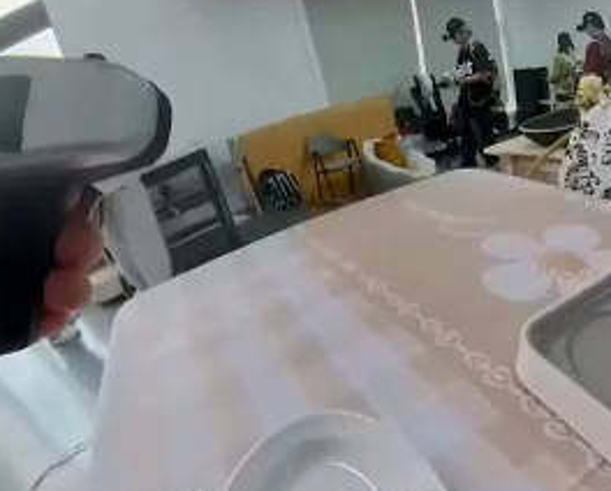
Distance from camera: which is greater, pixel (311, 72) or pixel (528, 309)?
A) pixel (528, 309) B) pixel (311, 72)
B
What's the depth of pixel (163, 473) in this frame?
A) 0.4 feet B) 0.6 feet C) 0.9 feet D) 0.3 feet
B
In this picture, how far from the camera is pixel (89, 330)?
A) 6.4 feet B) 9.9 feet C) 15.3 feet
A
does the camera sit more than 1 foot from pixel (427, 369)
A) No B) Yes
A
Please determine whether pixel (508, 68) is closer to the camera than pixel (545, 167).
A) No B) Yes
A
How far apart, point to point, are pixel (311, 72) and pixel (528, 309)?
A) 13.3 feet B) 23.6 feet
A
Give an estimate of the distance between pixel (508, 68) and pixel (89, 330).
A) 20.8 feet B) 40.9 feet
A
